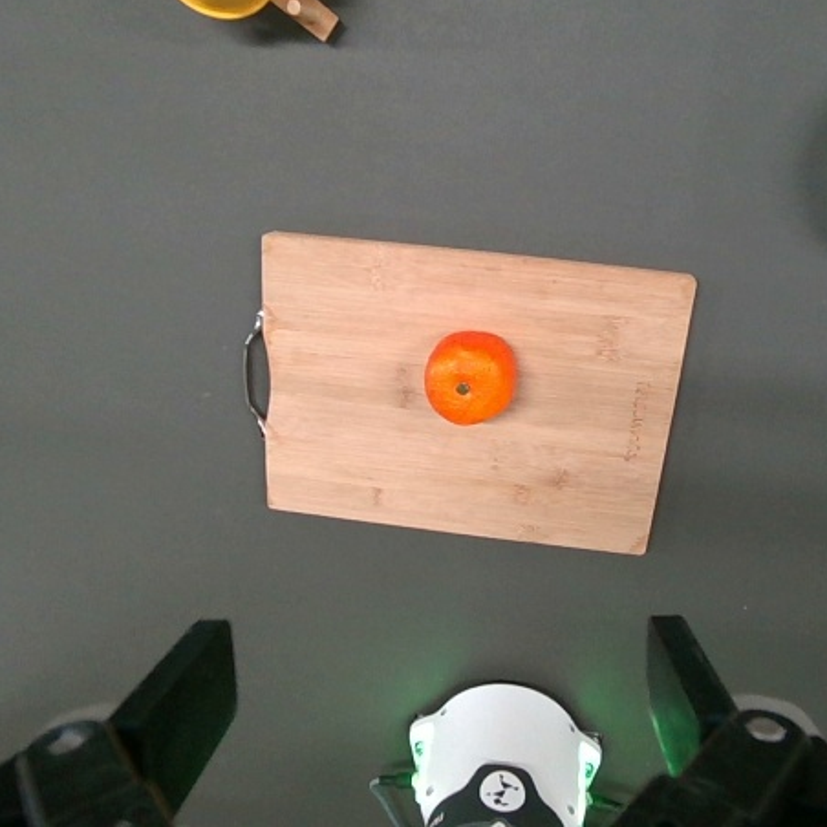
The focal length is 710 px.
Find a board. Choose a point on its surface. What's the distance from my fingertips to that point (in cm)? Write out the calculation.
Where the fingertips would meet: pixel (443, 663), depth ≈ 16.4 cm
Board: pixel (575, 441), depth ≈ 57.2 cm
Ahead = object depth - fingertip depth = 57.2 - 16.4 = 40.8 cm
Right of the fingertips ≈ 8.0 cm
Down from the fingertips ≈ -2.5 cm
Total distance = √(ahead² + right² + down²) = √(40.8² + 8.0² + (-2.5)²) = 41.7 cm
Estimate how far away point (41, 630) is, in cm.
69.7
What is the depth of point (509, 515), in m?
0.600
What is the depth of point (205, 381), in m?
0.595
